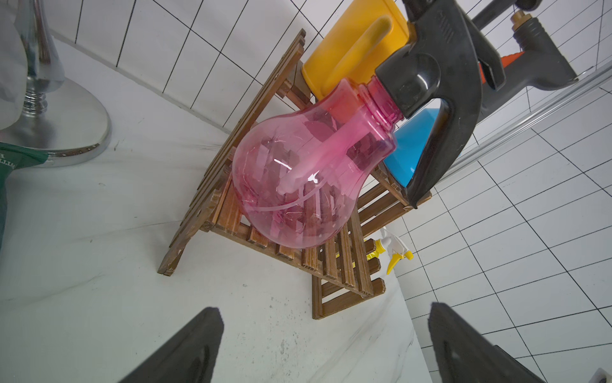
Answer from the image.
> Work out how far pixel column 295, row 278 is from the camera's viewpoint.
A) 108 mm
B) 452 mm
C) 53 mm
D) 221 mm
B) 452 mm
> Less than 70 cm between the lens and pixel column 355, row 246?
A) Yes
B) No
A) Yes
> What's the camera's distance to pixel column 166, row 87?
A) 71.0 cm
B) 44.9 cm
B) 44.9 cm
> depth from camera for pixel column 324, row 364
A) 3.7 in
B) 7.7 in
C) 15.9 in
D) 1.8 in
C) 15.9 in
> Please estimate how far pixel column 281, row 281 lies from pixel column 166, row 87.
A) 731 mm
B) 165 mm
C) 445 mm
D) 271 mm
C) 445 mm
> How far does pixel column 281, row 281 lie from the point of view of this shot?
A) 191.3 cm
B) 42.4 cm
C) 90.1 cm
B) 42.4 cm
